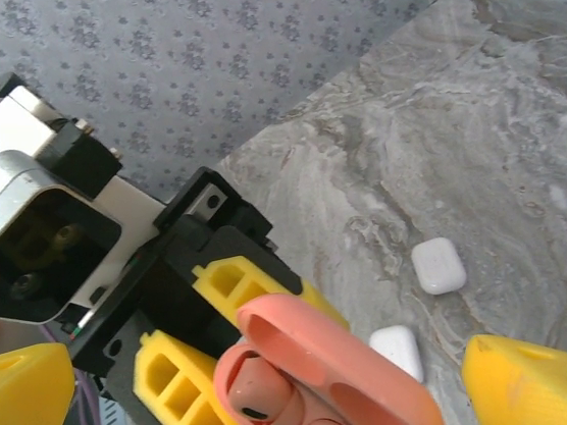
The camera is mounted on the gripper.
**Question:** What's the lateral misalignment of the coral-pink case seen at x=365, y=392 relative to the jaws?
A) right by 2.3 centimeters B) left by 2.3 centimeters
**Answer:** A)

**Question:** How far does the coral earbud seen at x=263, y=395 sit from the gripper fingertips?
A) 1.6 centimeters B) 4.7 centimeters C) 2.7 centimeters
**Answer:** A)

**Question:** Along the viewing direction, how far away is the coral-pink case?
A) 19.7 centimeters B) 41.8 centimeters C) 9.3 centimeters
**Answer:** C)

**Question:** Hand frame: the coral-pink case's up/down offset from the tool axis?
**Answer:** down by 0.7 centimeters

